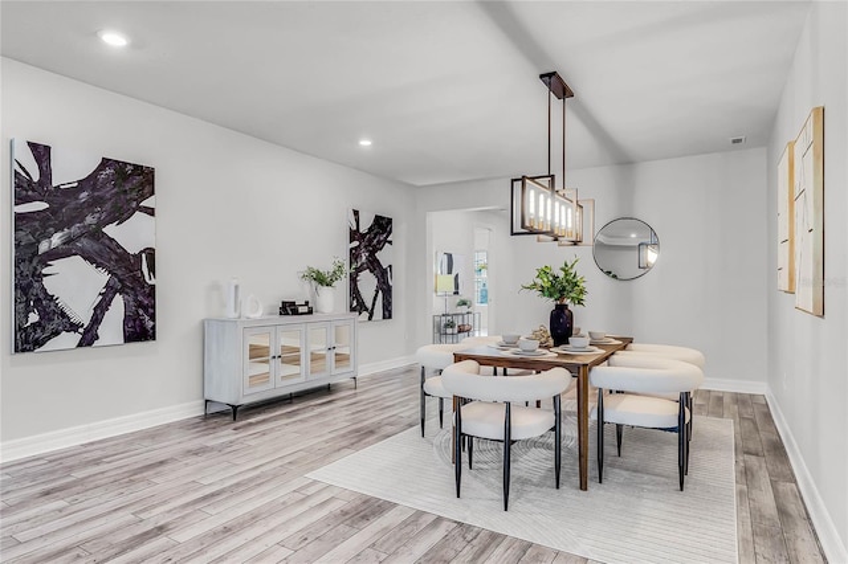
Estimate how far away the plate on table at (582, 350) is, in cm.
327.3
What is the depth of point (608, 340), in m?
3.825
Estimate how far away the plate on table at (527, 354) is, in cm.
316.7
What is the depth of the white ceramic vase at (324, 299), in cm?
538.7
